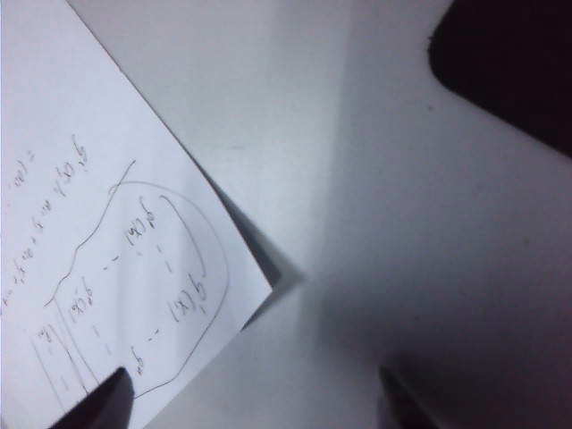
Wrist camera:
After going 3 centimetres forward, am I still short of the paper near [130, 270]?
Yes

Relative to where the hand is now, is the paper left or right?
Left

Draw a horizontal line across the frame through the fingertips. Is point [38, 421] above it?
No

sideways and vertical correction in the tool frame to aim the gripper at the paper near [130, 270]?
5.5 centimetres to the left, 2.1 centimetres down

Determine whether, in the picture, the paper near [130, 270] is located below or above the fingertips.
Above

